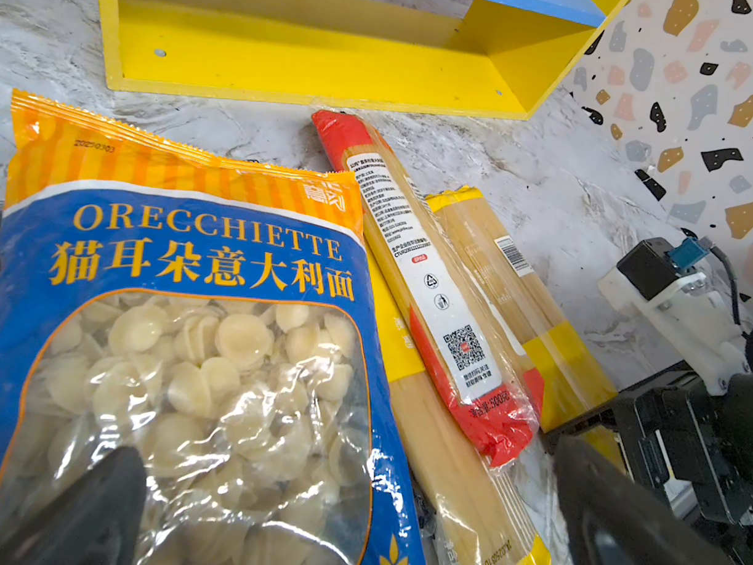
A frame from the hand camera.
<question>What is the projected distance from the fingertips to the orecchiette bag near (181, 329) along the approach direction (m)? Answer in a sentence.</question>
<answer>The remaining forward travel before the fingers are even with the orecchiette bag near (181, 329) is 0.067 m.</answer>
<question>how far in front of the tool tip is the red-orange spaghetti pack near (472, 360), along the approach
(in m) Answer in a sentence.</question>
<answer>The axial distance from the jaws to the red-orange spaghetti pack near (472, 360) is 0.150 m.</answer>
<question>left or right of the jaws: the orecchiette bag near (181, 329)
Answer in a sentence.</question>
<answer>Aligning the TCP with the orecchiette bag near (181, 329) requires a shift to the left.</answer>
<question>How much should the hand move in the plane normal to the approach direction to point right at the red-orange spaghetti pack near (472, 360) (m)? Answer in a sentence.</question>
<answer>The in-plane displacement from the gripper axis to the red-orange spaghetti pack near (472, 360) amounts to 0.083 m right and 0.105 m down.</answer>
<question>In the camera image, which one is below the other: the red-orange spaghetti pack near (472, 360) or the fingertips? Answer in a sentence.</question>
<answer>In the camera image, the fingertips are below the red-orange spaghetti pack near (472, 360).</answer>
